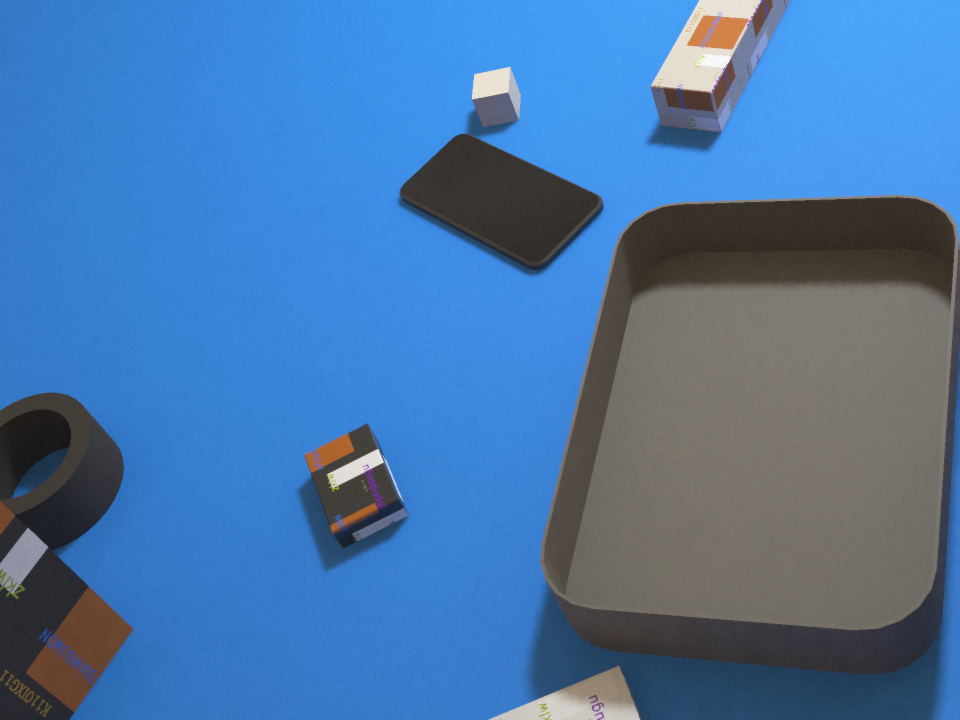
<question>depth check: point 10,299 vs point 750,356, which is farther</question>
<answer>point 10,299</answer>
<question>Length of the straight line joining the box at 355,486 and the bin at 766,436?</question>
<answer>approx. 26.5 cm</answer>
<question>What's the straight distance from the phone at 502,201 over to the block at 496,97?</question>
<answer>approx. 9.9 cm</answer>
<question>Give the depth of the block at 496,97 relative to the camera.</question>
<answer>approx. 110.8 cm</answer>
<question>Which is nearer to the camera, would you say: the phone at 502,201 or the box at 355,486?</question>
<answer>the box</answer>
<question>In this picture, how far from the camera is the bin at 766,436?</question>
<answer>approx. 86.7 cm</answer>
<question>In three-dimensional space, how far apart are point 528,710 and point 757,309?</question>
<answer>approx. 31.0 cm</answer>
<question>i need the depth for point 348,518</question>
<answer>approx. 90.4 cm</answer>
